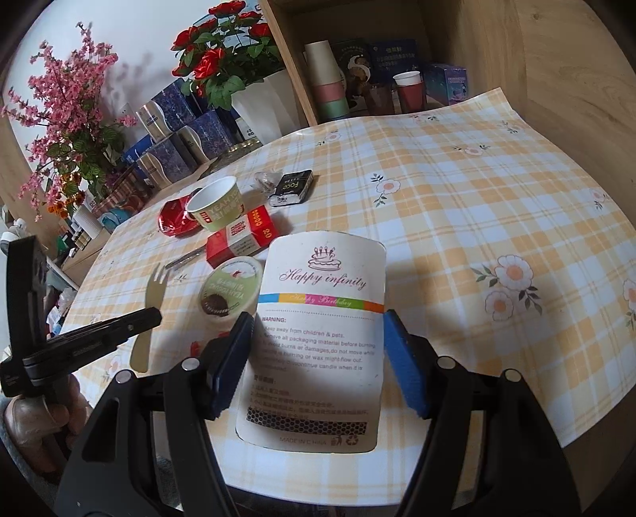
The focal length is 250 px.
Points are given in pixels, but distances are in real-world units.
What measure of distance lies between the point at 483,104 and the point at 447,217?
404 millimetres

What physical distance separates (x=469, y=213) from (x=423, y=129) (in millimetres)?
247

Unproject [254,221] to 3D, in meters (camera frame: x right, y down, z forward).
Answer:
(-0.075, -0.039, 0.278)

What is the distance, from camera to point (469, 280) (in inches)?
6.87

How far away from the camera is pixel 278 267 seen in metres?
0.124

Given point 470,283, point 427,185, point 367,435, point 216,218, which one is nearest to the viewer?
point 367,435

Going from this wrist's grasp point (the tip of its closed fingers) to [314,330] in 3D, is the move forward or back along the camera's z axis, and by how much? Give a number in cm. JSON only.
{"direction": "back", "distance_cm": 2.3}

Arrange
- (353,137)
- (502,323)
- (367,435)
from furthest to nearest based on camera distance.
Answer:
1. (353,137)
2. (502,323)
3. (367,435)

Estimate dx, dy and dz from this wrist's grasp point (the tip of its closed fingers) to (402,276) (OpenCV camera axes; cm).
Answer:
(7.0, -1.8, 7.1)

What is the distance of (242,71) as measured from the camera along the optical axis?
384mm

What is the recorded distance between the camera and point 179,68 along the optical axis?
1.198 feet

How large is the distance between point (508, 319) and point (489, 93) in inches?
20.51

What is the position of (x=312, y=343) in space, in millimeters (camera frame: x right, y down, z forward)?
(-3, 39, 104)

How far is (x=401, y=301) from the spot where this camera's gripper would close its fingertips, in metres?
0.086

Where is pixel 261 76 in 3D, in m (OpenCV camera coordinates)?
(-0.122, -0.383, 0.414)

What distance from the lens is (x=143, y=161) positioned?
703mm

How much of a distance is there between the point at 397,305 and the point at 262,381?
12.4 centimetres

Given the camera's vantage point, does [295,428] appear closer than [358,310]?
Yes

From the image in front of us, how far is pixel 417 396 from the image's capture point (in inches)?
2.71

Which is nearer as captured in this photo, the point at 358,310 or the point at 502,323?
the point at 358,310

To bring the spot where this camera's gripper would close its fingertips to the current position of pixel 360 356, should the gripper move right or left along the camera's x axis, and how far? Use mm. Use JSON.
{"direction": "right", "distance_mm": 18}

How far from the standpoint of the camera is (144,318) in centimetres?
17.6

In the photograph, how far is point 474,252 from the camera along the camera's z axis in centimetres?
18.9

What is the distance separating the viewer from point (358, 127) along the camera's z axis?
0.442 m

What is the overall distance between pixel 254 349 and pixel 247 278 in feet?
0.441

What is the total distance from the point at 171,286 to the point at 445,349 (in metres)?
0.333

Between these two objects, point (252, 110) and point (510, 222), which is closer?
point (510, 222)
